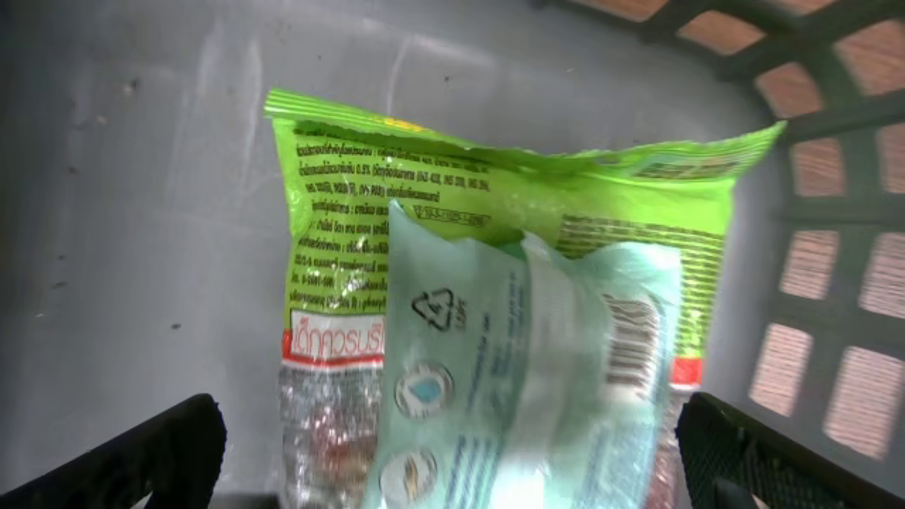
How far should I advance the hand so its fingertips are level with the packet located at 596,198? Looks like 6.1 centimeters.
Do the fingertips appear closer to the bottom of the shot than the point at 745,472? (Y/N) N.
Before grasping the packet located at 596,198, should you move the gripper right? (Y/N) Y
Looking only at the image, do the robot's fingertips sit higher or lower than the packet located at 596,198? The robot's fingertips are lower in the image.
